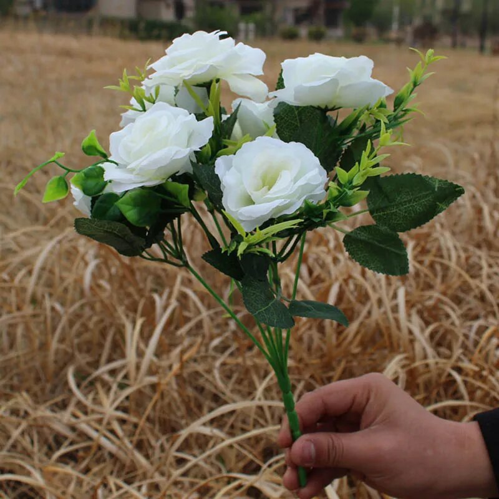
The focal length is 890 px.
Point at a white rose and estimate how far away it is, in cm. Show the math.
Location: (211, 63)
Opposite edges: (154, 62), (262, 70)
Apparent span = √((262 - 154)² + (70 - 62)²) = 108 px
True span ≈ 7.4 cm
Depth = focal length · true span / apparent span = 890 · 7.4 / 108 = 61.0 cm
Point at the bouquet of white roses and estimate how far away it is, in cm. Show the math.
Location: (252, 175)
Opposite edges: (34, 169), (461, 191)
Apparent span = √((461 - 34)² + (191 - 169)²) = 428 px
True span ≈ 29.2 cm
Depth = focal length · true span / apparent span = 890 · 29.2 / 428 = 60.7 cm
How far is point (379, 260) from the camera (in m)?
0.627
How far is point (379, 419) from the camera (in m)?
0.791
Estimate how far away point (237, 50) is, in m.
0.608
